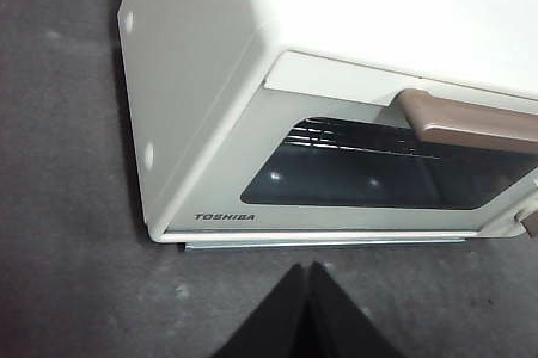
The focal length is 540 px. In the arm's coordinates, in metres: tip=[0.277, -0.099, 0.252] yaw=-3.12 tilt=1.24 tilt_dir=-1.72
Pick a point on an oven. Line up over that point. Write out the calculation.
Oven: at (311, 17)
Going straight down, the gripper lands: below the picture
Offset right in the picture ≈ 0.006 m
Offset up in the picture ≈ 0.148 m
Picture right, in the arm's axes = (cos(yaw), sin(yaw)) = (cos(-3.12), sin(-3.12)) = (-1.000, -0.022)
Picture up, in the arm's axes = (-sin(yaw), cos(yaw)) = (0.022, -1.000)
Move = offset right × picture right + offset up × picture up = 0.006 × (-1.000, -0.022) + 0.148 × (0.022, -1.000) = (-0.003, -0.148) m
Target = tip + move = (0.277, -0.099) + (-0.003, -0.148) = (0.274, -0.247) m
Length of the move = √((-0.003)² + (-0.148)²) = 0.148 m
Lined up before moving (within 0.02 m)? 0.148 ≥ 0.02, so no
